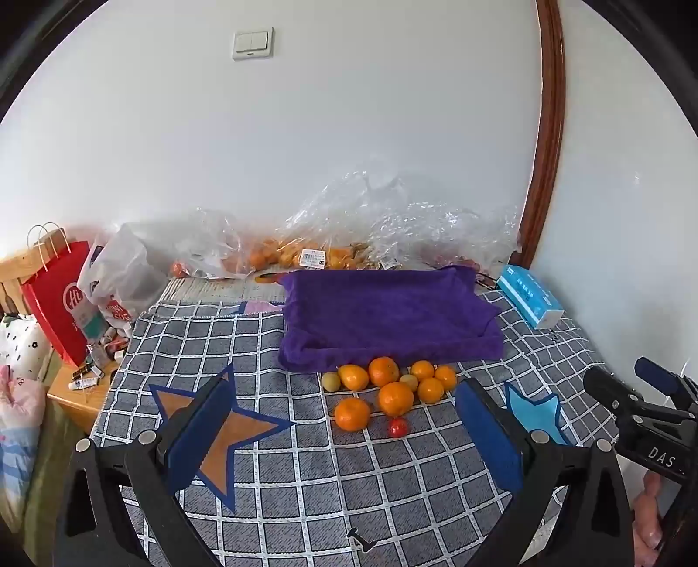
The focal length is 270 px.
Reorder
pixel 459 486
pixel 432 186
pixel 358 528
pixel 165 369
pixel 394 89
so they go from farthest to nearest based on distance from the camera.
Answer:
pixel 432 186, pixel 394 89, pixel 165 369, pixel 459 486, pixel 358 528

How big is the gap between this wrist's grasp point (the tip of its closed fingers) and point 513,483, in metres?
0.093

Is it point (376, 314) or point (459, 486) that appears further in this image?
point (376, 314)

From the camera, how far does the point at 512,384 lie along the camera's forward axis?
1.105 ft

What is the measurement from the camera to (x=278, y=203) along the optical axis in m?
0.575

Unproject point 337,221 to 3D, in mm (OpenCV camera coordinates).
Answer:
(-15, -174, 554)

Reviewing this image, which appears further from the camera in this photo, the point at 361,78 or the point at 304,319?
the point at 361,78

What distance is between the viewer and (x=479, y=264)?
60.6 centimetres

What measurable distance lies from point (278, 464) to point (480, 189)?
74.5 centimetres

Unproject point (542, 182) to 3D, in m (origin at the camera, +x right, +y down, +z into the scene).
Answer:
(0.579, -0.355, 0.567)

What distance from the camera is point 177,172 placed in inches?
19.09

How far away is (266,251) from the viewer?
0.565 m

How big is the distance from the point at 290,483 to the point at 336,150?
1.972ft

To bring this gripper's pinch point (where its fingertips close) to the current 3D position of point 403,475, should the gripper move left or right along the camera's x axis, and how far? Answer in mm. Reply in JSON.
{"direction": "right", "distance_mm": 61}

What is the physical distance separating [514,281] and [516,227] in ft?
0.614

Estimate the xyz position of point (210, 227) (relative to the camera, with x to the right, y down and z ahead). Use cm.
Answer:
(-22.4, -12.5, 39.4)

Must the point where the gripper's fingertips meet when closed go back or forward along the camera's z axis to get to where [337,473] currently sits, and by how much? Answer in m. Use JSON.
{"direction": "forward", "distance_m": 0.102}

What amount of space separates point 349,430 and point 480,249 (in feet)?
1.823

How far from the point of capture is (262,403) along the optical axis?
0.296 metres

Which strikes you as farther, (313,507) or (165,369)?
(165,369)

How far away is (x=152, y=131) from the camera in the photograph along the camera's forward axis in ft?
1.341

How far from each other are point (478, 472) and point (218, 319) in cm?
43.6

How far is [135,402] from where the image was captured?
25.3 centimetres

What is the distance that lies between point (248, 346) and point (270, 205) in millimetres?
353

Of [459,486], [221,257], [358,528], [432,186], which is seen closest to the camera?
[358,528]

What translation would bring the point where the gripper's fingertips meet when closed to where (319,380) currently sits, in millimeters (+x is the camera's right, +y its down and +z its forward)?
(-33, 65, 206)

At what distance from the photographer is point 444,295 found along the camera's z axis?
1.671 ft
